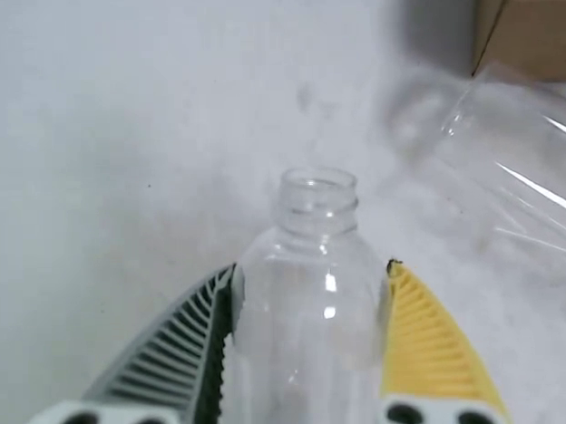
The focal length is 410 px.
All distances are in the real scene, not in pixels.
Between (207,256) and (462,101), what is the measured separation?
13.3 centimetres

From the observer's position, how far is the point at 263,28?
0.215 m

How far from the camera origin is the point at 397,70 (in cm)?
19.0

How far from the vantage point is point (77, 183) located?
0.221 metres

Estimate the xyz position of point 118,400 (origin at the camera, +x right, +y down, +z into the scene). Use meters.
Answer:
(-0.031, 0.035, 0.077)

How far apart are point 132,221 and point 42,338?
2.86 inches

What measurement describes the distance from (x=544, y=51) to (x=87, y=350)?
23.3cm

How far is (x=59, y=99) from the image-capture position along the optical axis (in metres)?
0.239

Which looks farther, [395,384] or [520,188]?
[520,188]

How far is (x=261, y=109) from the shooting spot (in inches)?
8.01

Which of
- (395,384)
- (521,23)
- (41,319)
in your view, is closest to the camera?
(395,384)

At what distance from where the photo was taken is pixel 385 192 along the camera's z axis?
178 mm

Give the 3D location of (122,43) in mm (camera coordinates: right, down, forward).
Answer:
(-92, -96, 237)

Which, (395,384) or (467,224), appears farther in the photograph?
(467,224)

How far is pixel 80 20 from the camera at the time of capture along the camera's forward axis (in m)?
0.251

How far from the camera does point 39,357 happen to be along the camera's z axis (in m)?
0.201

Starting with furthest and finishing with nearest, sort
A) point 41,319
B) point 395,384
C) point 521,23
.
point 41,319, point 521,23, point 395,384

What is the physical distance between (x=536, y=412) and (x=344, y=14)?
0.626ft

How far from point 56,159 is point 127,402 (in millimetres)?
191

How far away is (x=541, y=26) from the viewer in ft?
0.469

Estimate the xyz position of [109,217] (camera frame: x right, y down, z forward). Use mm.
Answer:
(-89, 3, 211)

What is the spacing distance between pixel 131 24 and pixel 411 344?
232 mm
